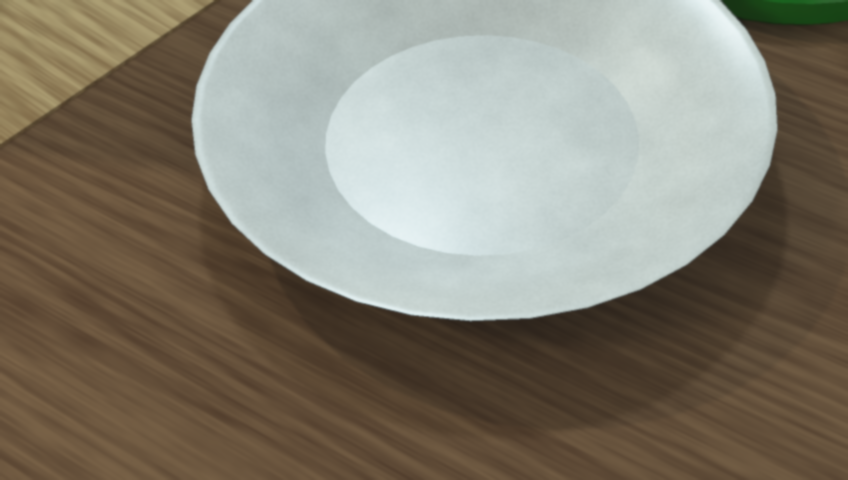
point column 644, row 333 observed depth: 31.2 centimetres
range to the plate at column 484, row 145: 35.3 centimetres
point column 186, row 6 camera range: 40.5 centimetres
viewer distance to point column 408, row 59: 38.0 centimetres
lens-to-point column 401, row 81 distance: 37.3 centimetres
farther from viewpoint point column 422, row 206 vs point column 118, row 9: point column 118, row 9
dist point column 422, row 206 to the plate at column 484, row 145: 3.0 centimetres
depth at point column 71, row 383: 30.8 centimetres
